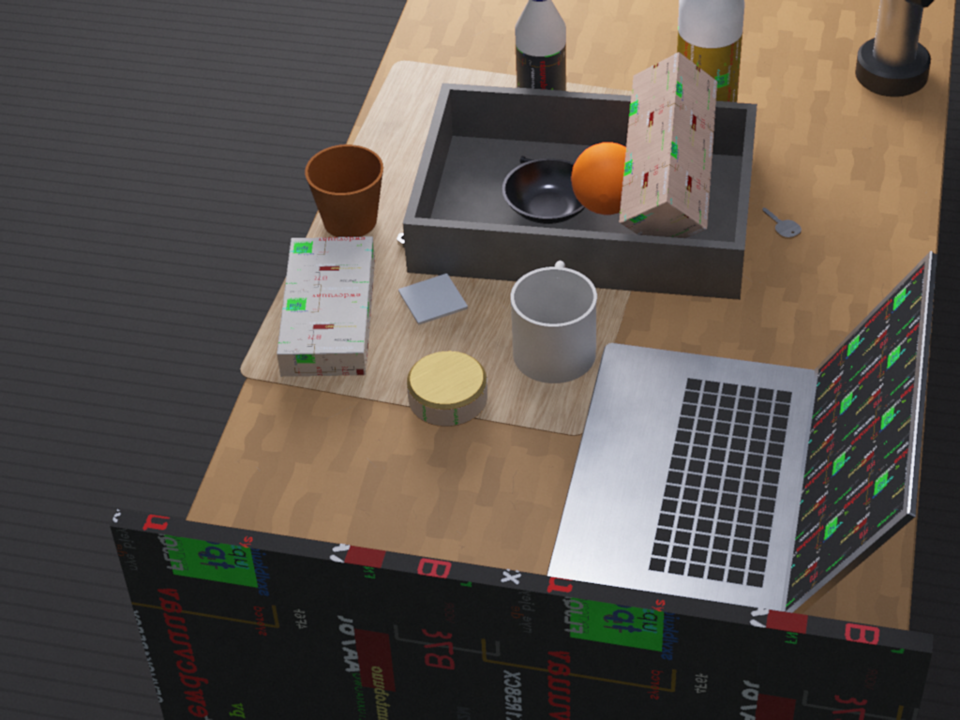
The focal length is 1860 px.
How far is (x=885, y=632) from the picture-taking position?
1.595 meters

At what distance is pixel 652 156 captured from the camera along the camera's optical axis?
6.749 feet

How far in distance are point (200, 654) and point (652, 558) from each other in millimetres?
455

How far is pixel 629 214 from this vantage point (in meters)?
2.043

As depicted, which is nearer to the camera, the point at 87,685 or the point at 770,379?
the point at 770,379

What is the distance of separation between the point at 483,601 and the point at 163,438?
1.217m

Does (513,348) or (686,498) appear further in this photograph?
(513,348)

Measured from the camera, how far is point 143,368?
113.62 inches

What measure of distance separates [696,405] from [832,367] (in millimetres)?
146

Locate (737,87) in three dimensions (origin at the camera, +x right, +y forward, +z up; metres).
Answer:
(0.309, 2.230, 0.327)

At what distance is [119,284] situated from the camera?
9.920 ft

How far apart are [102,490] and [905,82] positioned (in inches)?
49.98

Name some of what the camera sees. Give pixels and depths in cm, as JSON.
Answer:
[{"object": "mug", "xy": [554, 342], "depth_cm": 195.6}, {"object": "bowl", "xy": [542, 191], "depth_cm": 221.2}]

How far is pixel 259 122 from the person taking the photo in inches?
130.28

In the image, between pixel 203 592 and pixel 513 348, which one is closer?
pixel 203 592

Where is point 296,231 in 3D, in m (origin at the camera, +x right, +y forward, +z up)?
(-0.305, 3.100, 0.215)

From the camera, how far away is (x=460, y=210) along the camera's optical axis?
220.0cm

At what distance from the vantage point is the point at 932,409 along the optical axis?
108.88 inches
